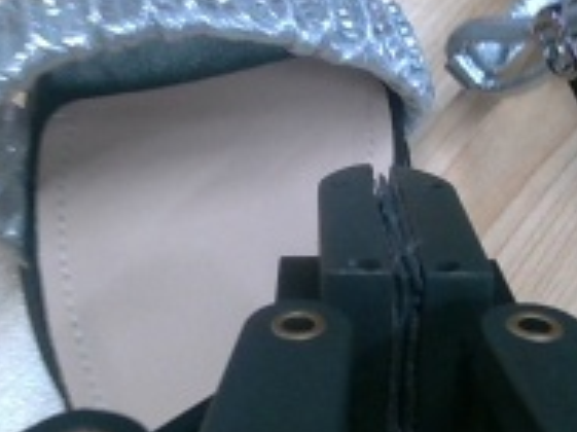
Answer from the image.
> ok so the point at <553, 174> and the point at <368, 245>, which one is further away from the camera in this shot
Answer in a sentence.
Between the point at <553, 174> and the point at <368, 245>, the greater distance from the camera belongs to the point at <553, 174>.
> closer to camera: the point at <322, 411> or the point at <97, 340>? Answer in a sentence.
Out of the point at <322, 411> and the point at <97, 340>, closest to the camera is the point at <322, 411>.
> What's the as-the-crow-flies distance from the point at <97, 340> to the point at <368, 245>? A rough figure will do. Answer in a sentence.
The straight-line distance between the point at <97, 340> and the point at <368, 245> is 2 inches.
